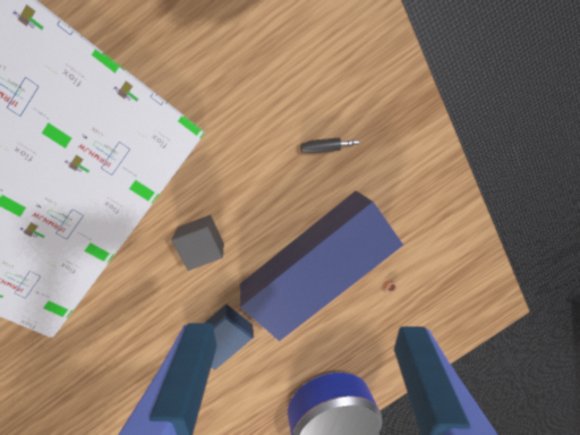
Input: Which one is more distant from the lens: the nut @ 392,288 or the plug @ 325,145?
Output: nut
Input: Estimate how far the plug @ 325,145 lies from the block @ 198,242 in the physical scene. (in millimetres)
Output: 106
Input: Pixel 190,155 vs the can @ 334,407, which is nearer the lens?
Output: pixel 190,155
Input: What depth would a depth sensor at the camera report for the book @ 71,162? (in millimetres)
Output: 175
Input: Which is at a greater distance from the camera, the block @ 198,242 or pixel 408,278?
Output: pixel 408,278
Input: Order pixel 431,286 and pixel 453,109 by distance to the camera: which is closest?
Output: pixel 431,286
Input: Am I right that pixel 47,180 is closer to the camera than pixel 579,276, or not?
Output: yes
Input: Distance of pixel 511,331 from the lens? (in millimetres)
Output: 1374
